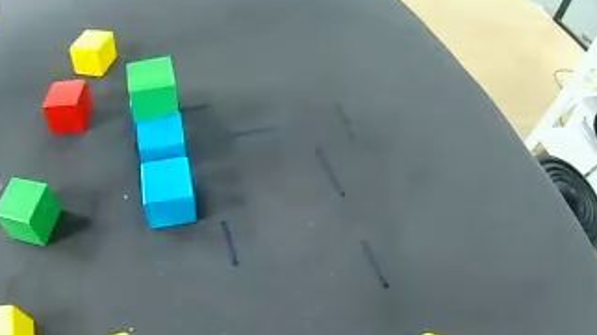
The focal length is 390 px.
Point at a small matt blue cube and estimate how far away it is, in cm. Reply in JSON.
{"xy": [169, 197], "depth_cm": 21.6}
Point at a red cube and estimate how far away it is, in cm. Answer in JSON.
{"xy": [69, 100], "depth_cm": 24.9}
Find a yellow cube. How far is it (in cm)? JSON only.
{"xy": [0, 328], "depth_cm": 15.5}
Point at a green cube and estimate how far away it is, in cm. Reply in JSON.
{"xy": [28, 206], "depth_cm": 19.8}
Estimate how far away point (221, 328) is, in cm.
20.8
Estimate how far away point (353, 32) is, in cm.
39.4
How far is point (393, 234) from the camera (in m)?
0.26
